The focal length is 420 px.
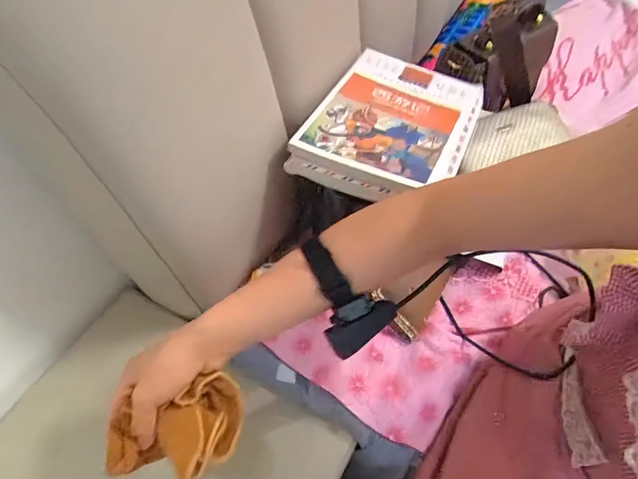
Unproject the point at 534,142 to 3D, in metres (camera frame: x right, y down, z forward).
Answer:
(0.367, -0.165, 0.722)

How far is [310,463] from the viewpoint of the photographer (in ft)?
2.18

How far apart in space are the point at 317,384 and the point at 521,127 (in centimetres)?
53.9

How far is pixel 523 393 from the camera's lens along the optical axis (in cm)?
47.3

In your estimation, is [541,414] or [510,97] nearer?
[541,414]

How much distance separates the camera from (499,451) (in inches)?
18.42

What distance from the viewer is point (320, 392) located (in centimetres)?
51.5

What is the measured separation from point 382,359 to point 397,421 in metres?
0.08

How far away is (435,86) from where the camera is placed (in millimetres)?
581

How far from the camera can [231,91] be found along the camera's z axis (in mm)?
464

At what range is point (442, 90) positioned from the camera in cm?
58.5

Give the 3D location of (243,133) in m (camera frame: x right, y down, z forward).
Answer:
(-0.092, -0.129, 0.518)

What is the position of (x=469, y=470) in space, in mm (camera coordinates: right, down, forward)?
(169, 259, 476)

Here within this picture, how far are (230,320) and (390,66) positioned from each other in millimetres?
428

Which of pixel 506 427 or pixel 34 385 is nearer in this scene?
pixel 506 427

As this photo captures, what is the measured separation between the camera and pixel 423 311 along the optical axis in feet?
1.99

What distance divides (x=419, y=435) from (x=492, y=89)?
0.60 metres

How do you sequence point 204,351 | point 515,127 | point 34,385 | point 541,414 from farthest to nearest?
point 515,127 > point 34,385 > point 541,414 > point 204,351

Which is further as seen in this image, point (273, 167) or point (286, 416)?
point (286, 416)

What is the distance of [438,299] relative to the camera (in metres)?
0.61

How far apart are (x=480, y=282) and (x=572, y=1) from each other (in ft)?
2.68

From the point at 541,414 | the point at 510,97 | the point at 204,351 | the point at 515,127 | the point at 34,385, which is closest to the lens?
the point at 204,351

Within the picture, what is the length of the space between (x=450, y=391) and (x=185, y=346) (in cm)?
32.9
